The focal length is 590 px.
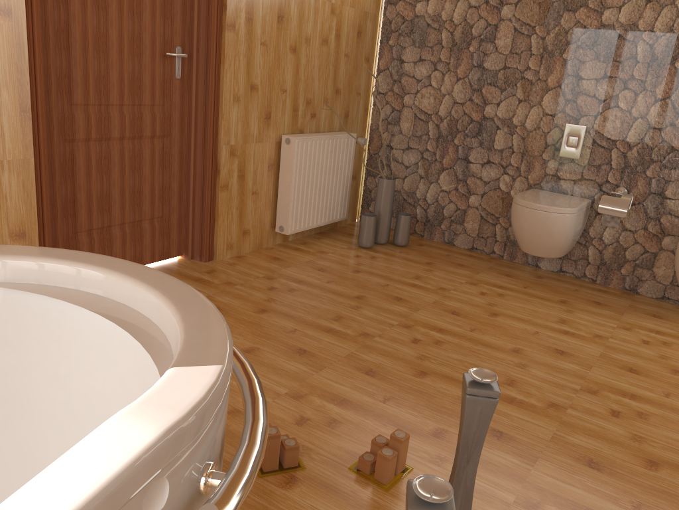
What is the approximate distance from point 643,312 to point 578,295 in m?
0.34

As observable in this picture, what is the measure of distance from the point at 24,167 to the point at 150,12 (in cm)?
99

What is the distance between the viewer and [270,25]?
127 inches

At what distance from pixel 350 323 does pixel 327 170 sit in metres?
1.40

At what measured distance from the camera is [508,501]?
167 cm

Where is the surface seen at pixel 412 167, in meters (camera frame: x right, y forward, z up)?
(0.52, 4.19, 0.62)

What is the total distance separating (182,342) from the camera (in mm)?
911

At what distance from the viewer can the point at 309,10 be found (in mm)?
3477

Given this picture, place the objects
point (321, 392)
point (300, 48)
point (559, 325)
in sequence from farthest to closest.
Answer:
point (300, 48) > point (559, 325) > point (321, 392)

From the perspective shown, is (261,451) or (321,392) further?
(321,392)

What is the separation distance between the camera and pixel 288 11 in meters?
3.32

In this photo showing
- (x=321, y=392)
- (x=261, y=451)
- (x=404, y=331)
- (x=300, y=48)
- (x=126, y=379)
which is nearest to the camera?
(x=261, y=451)

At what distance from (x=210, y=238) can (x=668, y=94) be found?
2.65 m

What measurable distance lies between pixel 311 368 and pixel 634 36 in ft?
8.54

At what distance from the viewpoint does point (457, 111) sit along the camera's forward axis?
12.9 feet

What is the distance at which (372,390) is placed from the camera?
217cm

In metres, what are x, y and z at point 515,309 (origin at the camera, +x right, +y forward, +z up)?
(0.93, 3.10, -0.29)

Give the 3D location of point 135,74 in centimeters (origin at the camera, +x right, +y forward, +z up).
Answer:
(-97, 279, 85)

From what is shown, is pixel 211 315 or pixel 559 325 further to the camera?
pixel 559 325

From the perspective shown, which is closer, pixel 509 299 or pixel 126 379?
pixel 126 379

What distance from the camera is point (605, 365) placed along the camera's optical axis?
2.57 meters

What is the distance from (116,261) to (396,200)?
3.25 metres

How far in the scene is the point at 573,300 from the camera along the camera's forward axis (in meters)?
3.33
